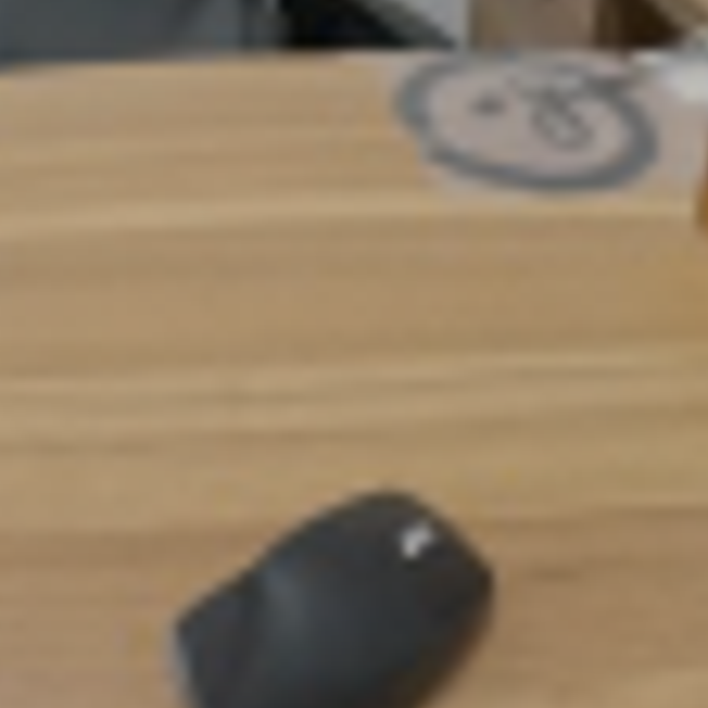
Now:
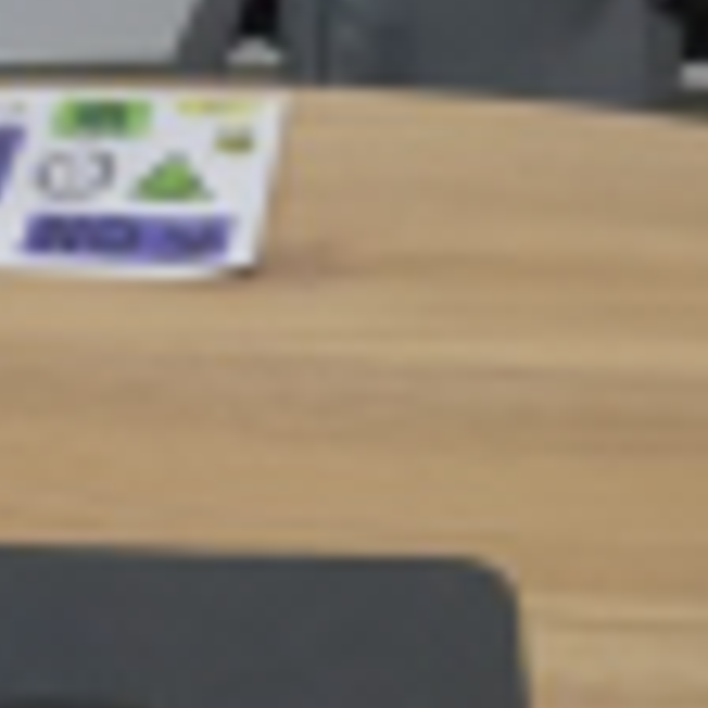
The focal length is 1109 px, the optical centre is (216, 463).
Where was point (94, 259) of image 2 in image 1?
out of view
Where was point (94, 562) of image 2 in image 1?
out of view
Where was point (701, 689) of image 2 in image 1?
[3, 438]
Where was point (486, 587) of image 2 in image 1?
out of view
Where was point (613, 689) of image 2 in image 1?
out of view
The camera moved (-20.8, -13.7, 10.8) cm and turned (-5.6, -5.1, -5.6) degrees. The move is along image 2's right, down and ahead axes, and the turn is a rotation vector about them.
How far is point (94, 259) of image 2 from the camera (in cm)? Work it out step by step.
Match in image 1: out of view, so can't triangulate
Depth by eye ≈ 47.8 cm
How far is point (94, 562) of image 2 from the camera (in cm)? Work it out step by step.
Match in image 1: out of view, so can't triangulate
Depth by eye ≈ 38.0 cm
